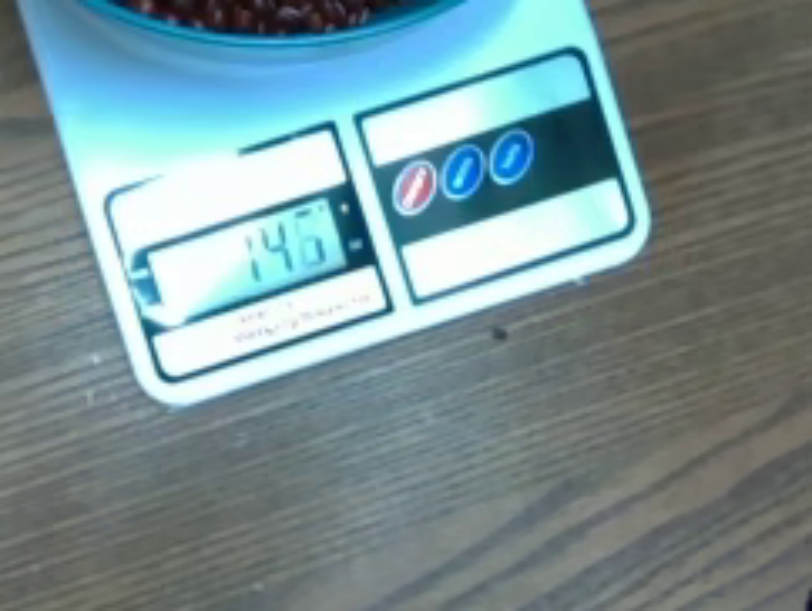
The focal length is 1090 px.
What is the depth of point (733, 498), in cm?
31.6
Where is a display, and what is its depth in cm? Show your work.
Position in the image: (273, 253)
Endpoints: (159, 288), (335, 232)
Size in the image = sqrt((335 - 159)**2 + (288 - 232)**2) = 185 px
Actual size ~ 5.1 cm
Depth = focal length * actual size / size in the image = 1090 * 5.1 / 185 = 30.0 cm
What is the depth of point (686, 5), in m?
0.331
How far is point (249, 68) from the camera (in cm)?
30.3
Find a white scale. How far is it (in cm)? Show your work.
Position in the image: (340, 193)
Endpoints: (78, 191), (591, 32)
Size in the image = sqrt((591 - 78)**2 + (191 - 32)**2) = 537 px
Actual size ~ 15.1 cm
Depth = focal length * actual size / size in the image = 1090 * 15.1 / 537 = 30.6 cm
